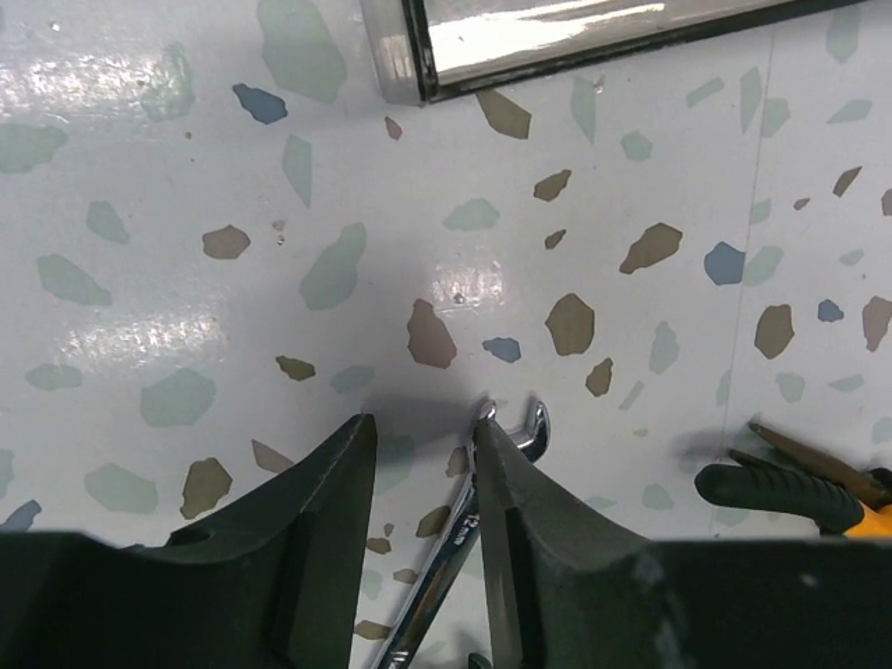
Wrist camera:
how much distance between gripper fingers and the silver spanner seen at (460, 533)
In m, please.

0.044 m away.

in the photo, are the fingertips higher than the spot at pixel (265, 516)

Yes.

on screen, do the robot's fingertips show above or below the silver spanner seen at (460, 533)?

In the picture, the robot's fingertips are above the silver spanner seen at (460, 533).

